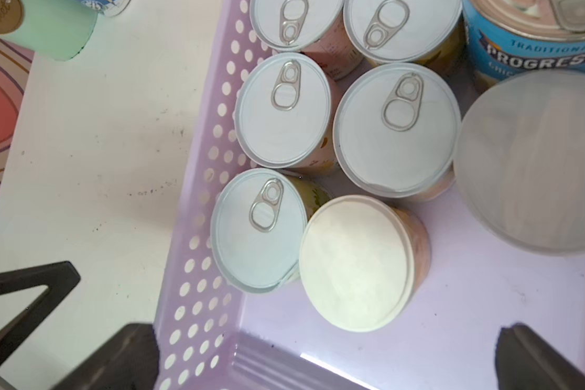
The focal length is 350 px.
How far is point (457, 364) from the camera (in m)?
0.231
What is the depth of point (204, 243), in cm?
25.5
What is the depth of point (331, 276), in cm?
20.5
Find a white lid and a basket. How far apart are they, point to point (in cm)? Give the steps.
White lid: pixel (556, 151), depth ≈ 15.4 cm
Basket: pixel (273, 387), depth ≈ 27.6 cm
Difference in the image plane ≈ 22.7 cm
Depth difference = 27.6 - 15.4 = 12.2 cm
Straight-line distance = sqrt(difference in the image plane^2 + depth difference^2) = sqrt(22.7^2 + 12.2^2) = 25.8 cm
